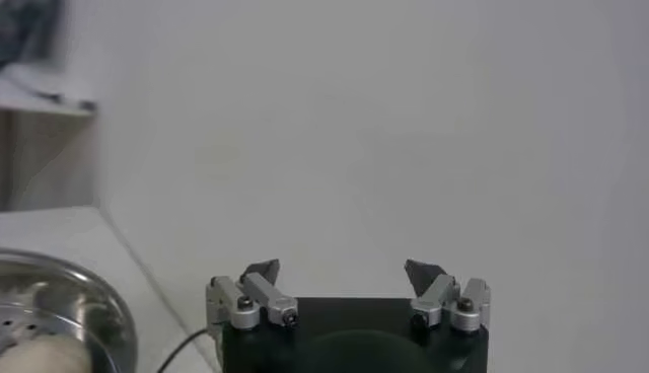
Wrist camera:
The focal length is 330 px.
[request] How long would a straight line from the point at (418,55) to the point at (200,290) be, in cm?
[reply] 50.0
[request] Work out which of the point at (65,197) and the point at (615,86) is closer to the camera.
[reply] point at (615,86)
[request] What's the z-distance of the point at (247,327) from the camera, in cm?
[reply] 14.0
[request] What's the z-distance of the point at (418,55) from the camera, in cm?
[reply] 31.8
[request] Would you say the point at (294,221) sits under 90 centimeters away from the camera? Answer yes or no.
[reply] yes
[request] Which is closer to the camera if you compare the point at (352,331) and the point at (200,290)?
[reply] point at (352,331)
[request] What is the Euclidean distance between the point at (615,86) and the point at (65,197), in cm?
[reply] 118.7
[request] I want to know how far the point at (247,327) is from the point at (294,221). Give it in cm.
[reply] 28.5
